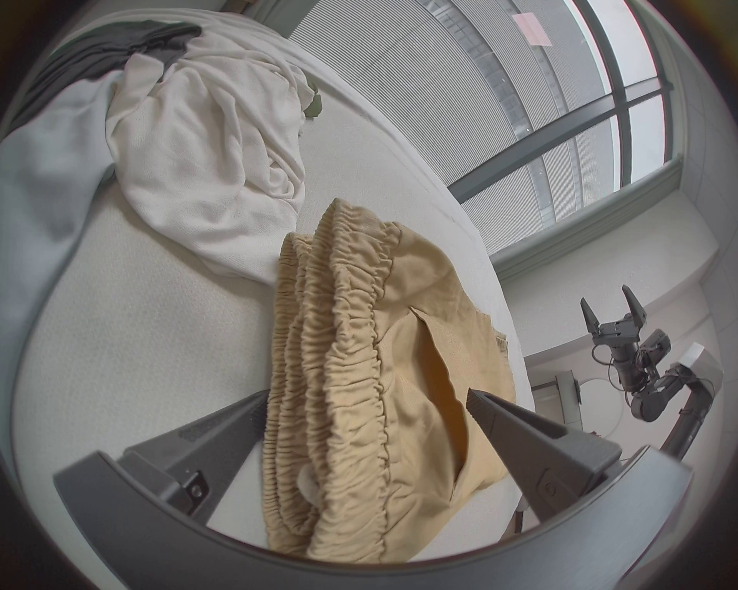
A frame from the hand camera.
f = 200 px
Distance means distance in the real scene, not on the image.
The distance from the point at <496, 215> to the point at <461, 236> is 108 cm.
The distance from the point at <512, 183> to the point at <289, 204> is 156 cm.
The distance from the point at <525, 191> to the point at <201, 390> is 175 cm.
The camera sees the point at <496, 215> at a depth of 129 cm.
The estimated depth of the point at <201, 390> from the camera is 6 cm.
The camera sees the point at <461, 236> at a depth of 56 cm.
The point at <501, 205> lies at roughly 121 cm from the camera.
